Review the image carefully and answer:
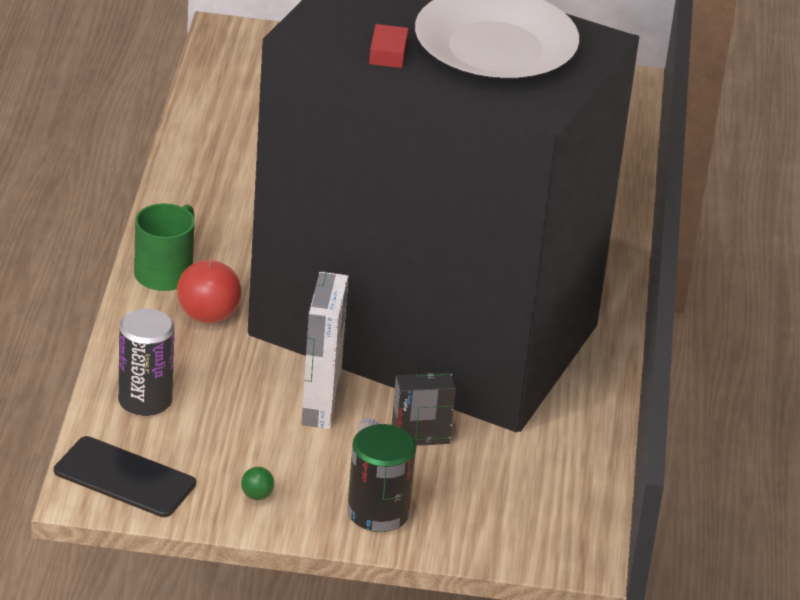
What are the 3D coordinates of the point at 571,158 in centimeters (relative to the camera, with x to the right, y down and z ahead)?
(19.9, -16.4, 335.2)

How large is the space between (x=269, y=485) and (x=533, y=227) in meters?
0.432

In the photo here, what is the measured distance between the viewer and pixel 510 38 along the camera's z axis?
3.420 meters

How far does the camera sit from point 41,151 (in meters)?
5.360

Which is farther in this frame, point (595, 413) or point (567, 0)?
point (567, 0)

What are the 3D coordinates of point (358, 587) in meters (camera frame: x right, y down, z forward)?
(-0.065, 0.447, 4.497)

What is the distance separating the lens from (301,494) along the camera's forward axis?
11.227 feet

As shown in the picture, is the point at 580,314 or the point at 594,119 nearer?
the point at 594,119

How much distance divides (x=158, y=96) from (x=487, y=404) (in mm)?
2139

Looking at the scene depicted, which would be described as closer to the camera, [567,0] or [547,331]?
[547,331]

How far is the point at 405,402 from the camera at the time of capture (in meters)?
3.460

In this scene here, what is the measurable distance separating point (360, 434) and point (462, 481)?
0.178m

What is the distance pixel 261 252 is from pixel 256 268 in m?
0.028

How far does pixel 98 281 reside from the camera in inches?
199.30

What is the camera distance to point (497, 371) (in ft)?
11.482

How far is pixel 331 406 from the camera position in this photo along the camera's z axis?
11.473 feet

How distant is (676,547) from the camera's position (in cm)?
462.4
